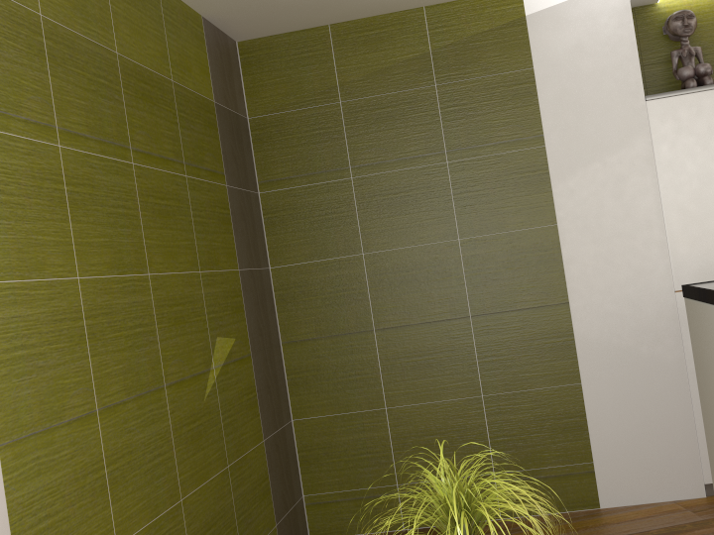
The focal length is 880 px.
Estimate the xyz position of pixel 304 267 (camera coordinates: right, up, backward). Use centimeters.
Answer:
(-28, 0, -479)

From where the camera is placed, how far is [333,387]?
477 centimetres

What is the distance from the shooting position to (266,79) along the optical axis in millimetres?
4820

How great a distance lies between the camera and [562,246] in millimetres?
4541

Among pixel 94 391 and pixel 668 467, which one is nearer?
pixel 94 391

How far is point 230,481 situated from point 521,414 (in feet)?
5.32

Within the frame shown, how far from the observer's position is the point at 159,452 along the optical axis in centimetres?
315

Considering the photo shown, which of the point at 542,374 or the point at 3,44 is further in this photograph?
the point at 542,374

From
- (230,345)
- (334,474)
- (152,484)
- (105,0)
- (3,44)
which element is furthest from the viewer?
(334,474)

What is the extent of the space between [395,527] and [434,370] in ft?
2.87

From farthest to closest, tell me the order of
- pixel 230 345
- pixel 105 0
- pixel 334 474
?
pixel 334 474 > pixel 230 345 > pixel 105 0

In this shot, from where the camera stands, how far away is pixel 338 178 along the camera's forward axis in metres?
4.75

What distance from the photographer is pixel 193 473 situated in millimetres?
3416

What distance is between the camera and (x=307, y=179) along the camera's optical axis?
4785 mm

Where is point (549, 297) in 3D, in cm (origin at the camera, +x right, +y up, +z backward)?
(101, -16, -456)

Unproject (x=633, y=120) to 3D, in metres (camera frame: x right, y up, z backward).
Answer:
(1.42, 0.76, -4.47)

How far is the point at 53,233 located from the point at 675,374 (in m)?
3.17

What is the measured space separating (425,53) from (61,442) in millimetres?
2931

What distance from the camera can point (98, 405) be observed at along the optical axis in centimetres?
278

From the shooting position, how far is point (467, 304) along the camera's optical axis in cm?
463

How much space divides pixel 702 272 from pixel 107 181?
9.74ft

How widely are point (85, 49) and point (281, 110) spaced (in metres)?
1.83
